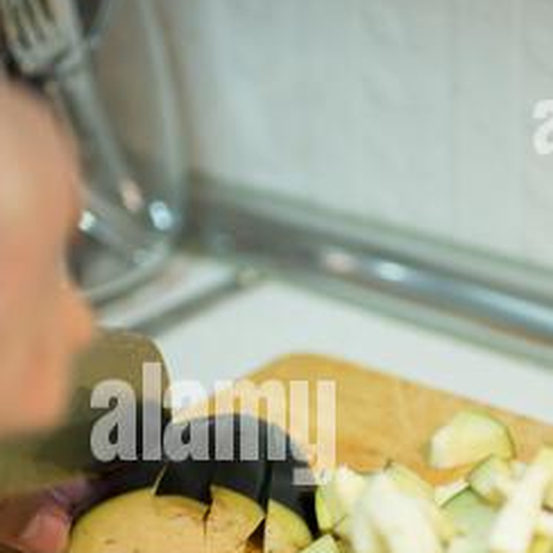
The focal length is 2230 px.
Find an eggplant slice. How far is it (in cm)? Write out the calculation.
Location: (202, 499)
Endpoints: (71, 540), (307, 468)
Size in pixels = sqrt((307 - 71)**2 + (540 - 468)**2) = 247 px
Actual size ~ 9.0 cm
Depth = focal length * actual size / size in pixels = 2230 * 9.0 / 247 = 81.3 cm
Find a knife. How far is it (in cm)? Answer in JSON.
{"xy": [84, 429], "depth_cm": 80.1}
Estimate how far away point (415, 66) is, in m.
0.984
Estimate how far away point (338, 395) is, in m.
0.916
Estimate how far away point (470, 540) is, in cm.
76.3
